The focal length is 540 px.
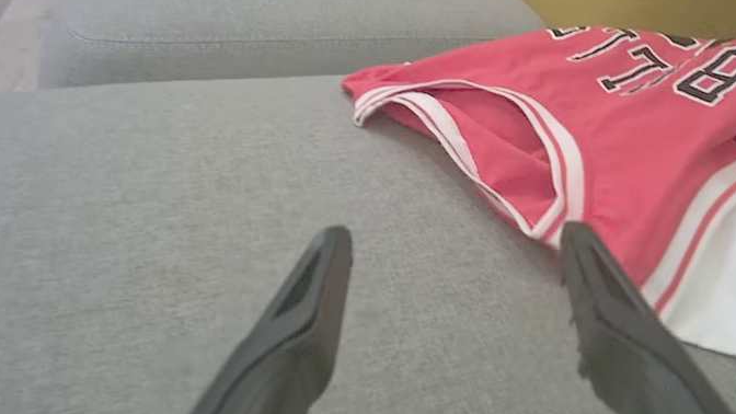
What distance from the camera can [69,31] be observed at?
0.521m

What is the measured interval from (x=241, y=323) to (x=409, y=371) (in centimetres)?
6.3

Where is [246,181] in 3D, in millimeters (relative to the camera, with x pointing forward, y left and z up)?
(272, 57, 13)

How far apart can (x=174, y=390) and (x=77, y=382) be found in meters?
0.030

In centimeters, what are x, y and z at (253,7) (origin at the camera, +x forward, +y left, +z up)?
(54.8, 11.2, 19.9)

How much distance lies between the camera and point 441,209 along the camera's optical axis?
258mm

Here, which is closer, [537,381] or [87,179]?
[537,381]

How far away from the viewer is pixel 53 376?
7.34 inches

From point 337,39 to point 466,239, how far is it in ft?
1.209

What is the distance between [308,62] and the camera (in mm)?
547

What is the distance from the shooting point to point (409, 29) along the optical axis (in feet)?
1.879

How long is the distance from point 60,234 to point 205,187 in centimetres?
6.0

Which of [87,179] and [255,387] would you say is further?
[87,179]

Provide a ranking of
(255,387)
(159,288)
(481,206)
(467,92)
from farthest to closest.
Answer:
(467,92), (481,206), (159,288), (255,387)

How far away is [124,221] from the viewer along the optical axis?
245mm

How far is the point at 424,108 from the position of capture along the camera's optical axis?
290 mm

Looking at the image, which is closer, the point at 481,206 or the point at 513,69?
the point at 481,206

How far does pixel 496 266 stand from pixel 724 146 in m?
0.153

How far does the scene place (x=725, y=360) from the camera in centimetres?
19.6

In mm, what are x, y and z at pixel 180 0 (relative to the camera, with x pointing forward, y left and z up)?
(538, 178, 198)

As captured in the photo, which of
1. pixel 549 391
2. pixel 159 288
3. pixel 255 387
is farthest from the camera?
pixel 159 288

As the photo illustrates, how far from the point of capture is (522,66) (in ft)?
1.082

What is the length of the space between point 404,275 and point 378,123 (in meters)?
0.130
